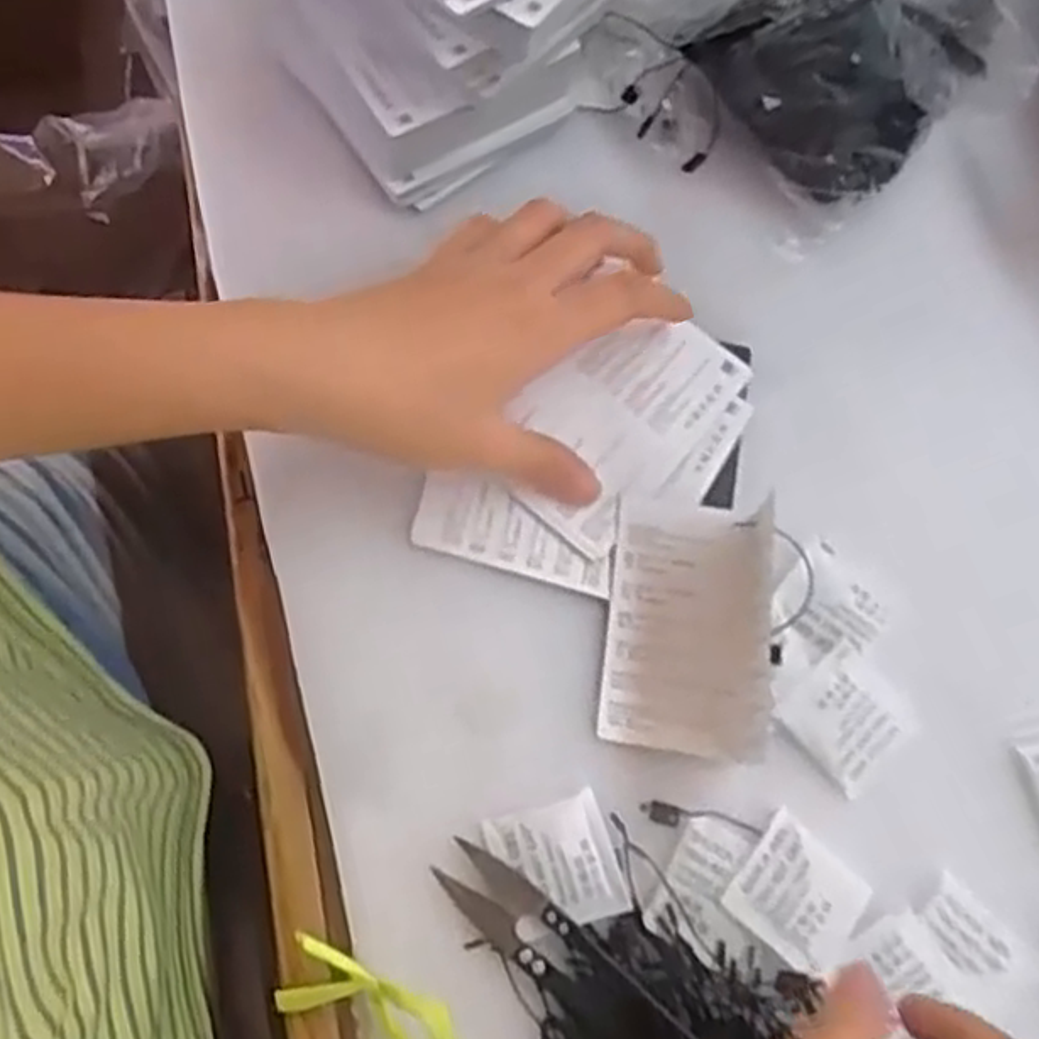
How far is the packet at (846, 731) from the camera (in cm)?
38.0
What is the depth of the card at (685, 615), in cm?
38.7
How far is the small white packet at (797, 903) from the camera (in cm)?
35.8
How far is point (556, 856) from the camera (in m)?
0.360
